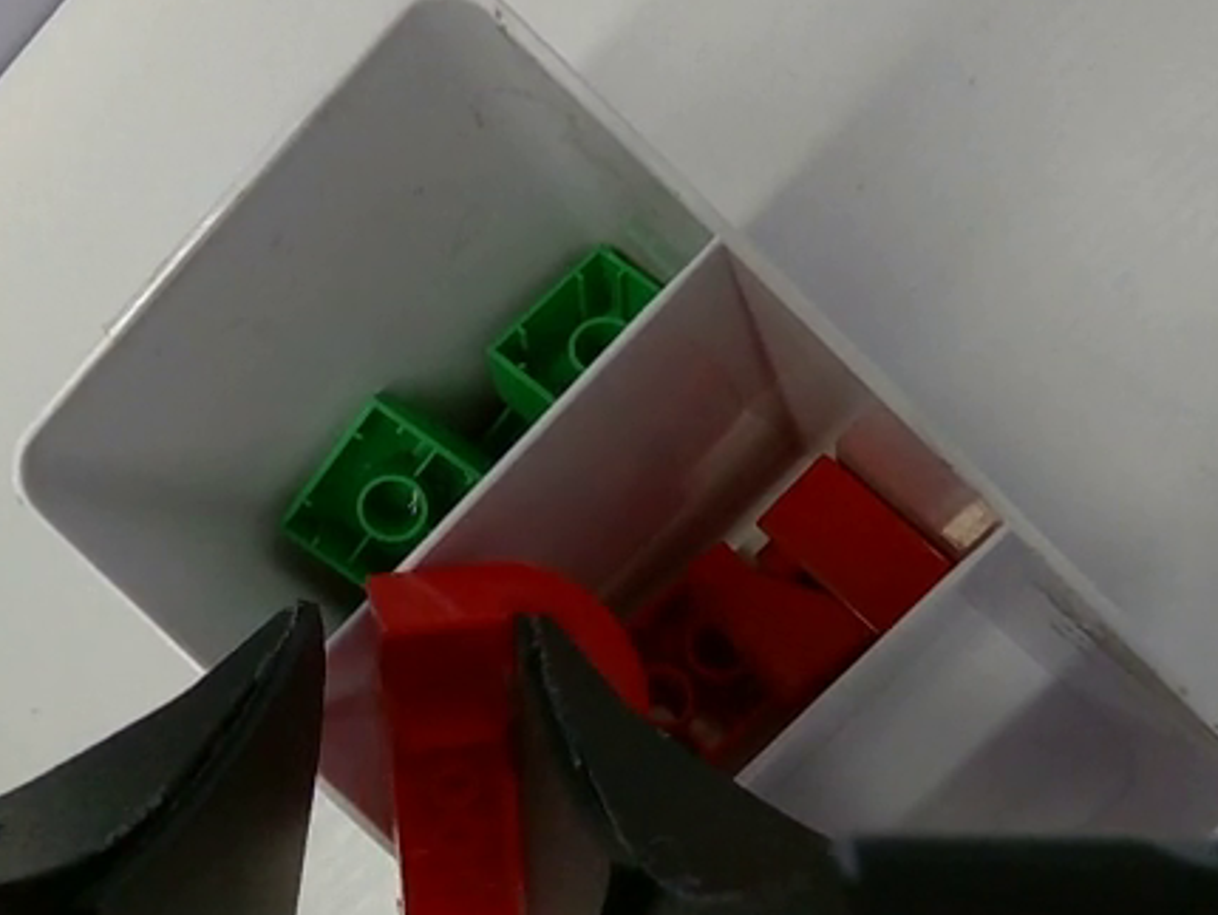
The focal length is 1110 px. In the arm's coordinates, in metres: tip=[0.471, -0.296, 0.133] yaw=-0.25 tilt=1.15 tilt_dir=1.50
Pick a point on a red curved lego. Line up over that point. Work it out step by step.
Red curved lego: at (463, 749)
Spot straight below the gripper: (413, 631)
Error right in the picture: about 0.009 m
Error up in the picture: about -0.015 m
Picture right, in the arm's axes = (cos(yaw), sin(yaw)) = (cos(-0.25), sin(-0.25)) = (0.969, -0.247)
Picture up, in the arm's axes = (-sin(yaw), cos(yaw)) = (0.247, 0.969)
Move = error right * picture right + error up * picture up = 0.009 * (0.969, -0.247) + (-0.015) * (0.247, 0.969) = (0.005, -0.017) m
Target = tip + move = (0.471, -0.296) + (0.005, -0.017) = (0.476, -0.313) m
Length of the move = sqrt(0.005^2 + (-0.017)^2) = 0.018 m
Already lined up (within 0.02 m)? 0.018 < 0.02, so yes
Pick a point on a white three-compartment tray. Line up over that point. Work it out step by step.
White three-compartment tray: at (208, 352)
Spot straight below the gripper: (413, 631)
Error right in the picture: about -0.034 m
Error up in the picture: about 0.044 m
Picture right, in the arm's axes = (cos(yaw), sin(yaw)) = (cos(-0.25), sin(-0.25)) = (0.969, -0.247)
Picture up, in the arm's axes = (-sin(yaw), cos(yaw)) = (0.247, 0.969)
Move = error right * picture right + error up * picture up = -0.034 * (0.969, -0.247) + 0.044 * (0.247, 0.969) = (-0.022, 0.051) m
Target = tip + move = (0.471, -0.296) + (-0.022, 0.051) = (0.449, -0.245) m
Length of the move = sqrt((-0.022)^2 + 0.051^2) = 0.056 m
Already lined up (within 0.02 m)? 0.056 >= 0.02, so no
